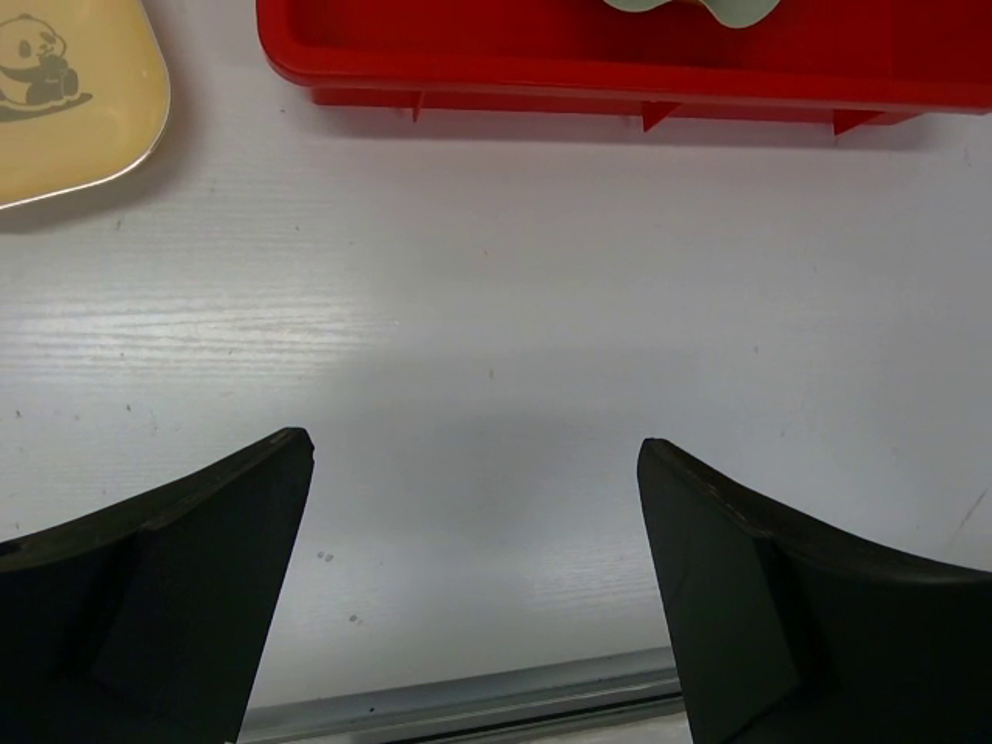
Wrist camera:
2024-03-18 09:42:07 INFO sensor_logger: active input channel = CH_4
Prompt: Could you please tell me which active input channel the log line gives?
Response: The active input channel is CH_4.

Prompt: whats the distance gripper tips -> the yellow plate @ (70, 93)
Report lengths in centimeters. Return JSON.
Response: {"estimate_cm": 31.0}

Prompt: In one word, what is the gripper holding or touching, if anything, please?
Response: Nothing

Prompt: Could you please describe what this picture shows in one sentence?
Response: Two dark gripper fingers are open above a pale tabletop, with a red plastic tray and a yellow plate near the top edge.

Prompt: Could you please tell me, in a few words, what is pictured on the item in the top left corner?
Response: A grey panda

